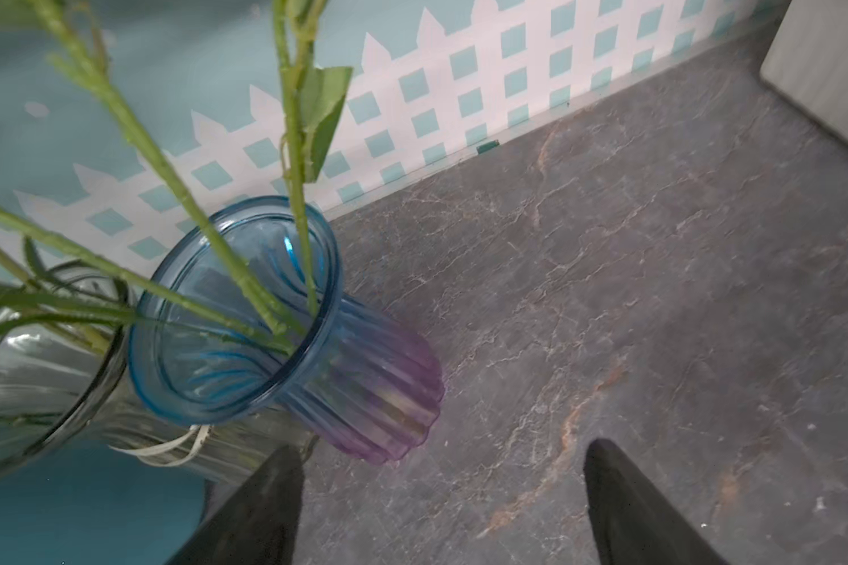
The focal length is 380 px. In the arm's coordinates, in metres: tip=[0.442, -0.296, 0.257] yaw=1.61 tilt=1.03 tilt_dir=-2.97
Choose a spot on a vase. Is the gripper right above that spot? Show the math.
Vase: at (32, 377)
Where the gripper would land: (510, 488)
Error right in the image ≈ -0.230 m
Error up in the image ≈ 0.046 m
Image right, in the arm's axes = (cos(yaw), sin(yaw)) = (cos(1.61), sin(1.61)) = (-0.039, 0.999)
Image up, in the arm's axes = (-sin(yaw), cos(yaw)) = (-0.999, -0.039)
Move = error right * image right + error up * image up = -0.230 * (-0.039, 0.999) + 0.046 * (-0.999, -0.039) = (-0.037, -0.232) m
Target = tip + move = (0.442, -0.296) + (-0.037, -0.232) = (0.405, -0.528) m
Distance to move = sqrt((-0.037)^2 + (-0.232)^2) = 0.235 m
Lined up (within 0.02 m)? 0.235 >= 0.02, so no
